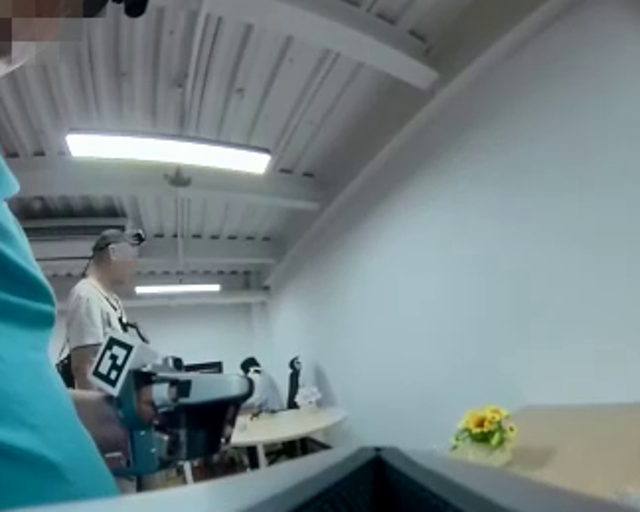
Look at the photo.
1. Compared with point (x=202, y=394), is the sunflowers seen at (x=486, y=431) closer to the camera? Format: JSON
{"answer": false}
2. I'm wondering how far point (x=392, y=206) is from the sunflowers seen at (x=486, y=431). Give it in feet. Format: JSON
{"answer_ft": 5.7}
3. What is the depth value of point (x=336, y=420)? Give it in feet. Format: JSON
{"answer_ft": 5.5}
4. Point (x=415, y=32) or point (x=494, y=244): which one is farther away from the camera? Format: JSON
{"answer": "point (x=415, y=32)"}
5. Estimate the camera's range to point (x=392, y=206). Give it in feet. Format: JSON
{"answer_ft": 7.0}
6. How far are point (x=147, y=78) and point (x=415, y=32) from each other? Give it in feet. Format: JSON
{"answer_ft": 5.5}
